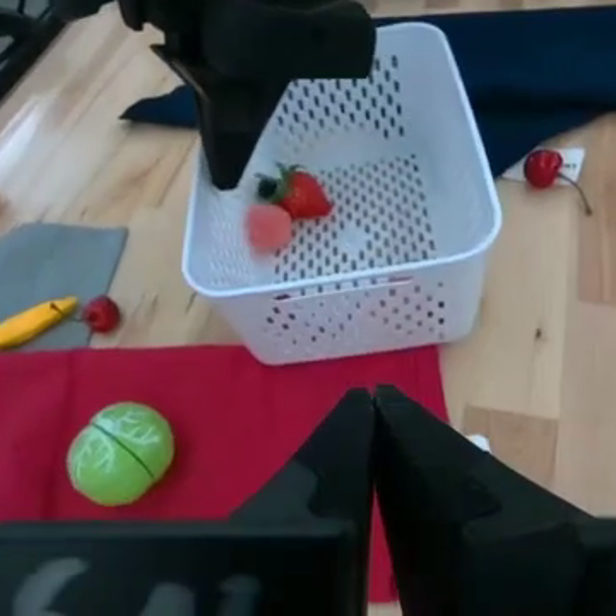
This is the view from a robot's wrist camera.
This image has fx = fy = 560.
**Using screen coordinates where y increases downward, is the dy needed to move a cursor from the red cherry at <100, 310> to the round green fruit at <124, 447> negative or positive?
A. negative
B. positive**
B

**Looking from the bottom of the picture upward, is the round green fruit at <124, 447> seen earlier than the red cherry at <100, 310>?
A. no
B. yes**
B

